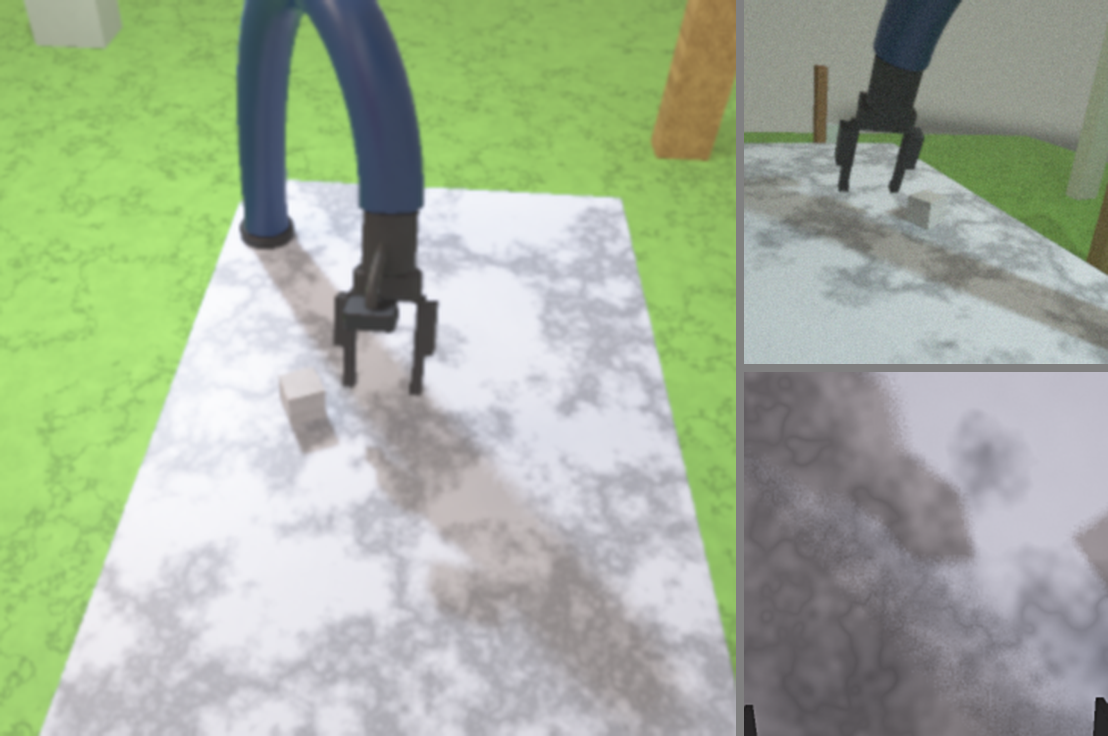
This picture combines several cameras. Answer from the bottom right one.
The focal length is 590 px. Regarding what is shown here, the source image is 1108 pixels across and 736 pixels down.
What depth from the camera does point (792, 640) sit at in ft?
0.591

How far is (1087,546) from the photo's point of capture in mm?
178

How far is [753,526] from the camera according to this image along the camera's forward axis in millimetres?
185

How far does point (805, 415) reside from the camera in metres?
0.188

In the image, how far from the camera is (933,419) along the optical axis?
7.28 inches

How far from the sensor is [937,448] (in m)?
0.184

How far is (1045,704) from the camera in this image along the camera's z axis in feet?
0.569
